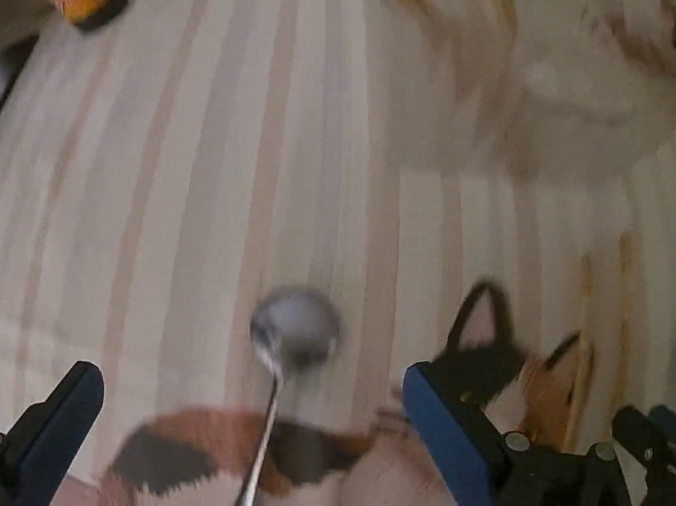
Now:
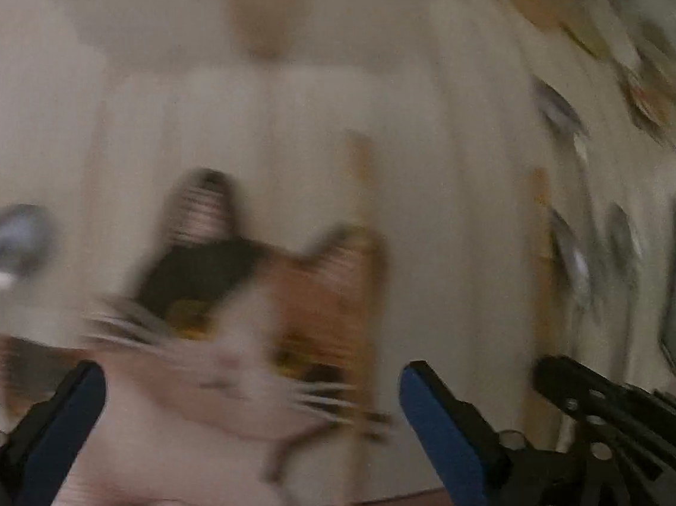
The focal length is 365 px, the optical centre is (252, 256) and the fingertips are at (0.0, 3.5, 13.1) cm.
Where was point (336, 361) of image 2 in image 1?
[557, 443]
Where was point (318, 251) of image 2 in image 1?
[555, 353]
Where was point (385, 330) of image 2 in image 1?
[586, 417]
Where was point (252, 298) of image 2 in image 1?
[510, 392]
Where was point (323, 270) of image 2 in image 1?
[556, 370]
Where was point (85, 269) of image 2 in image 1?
[371, 362]
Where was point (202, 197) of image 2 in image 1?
[478, 303]
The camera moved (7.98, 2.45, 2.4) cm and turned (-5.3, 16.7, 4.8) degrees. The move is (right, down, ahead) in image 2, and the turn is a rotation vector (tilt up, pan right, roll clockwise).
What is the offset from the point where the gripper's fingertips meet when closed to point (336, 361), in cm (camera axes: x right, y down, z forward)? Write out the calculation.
Same point in image 1: (557, 443)
Lens distortion: too large to triangulate
Depth by eye ≈ 13.6 cm
Right of the camera ≈ 3.3 cm
Down from the camera ≈ 4.1 cm
From the fingertips = (right, down, depth) - fingertips = (3.3, 4.1, 13.6) - (0.0, 3.5, 13.1) = (3.3, 0.6, 0.5) cm
Between the fingers? maybe
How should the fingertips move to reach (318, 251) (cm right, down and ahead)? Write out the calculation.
Same point in image 1: (555, 353)
Lens distortion: too large to triangulate
Depth by eye ≈ 14.1 cm
Right of the camera = (x - centre x) * depth / focal length = (318 - 252) * 14.1 / 365 = 2.5 cm
Down from the camera = (y - centre y) * depth / focal length = (251 - 256) * 14.1 / 365 = -0.2 cm
From the fingertips = (right, down, depth) - fingertips = (2.5, -0.2, 14.1) - (0.0, 3.5, 13.1) = (2.5, -3.7, 1.0) cm
Between the fingers? no
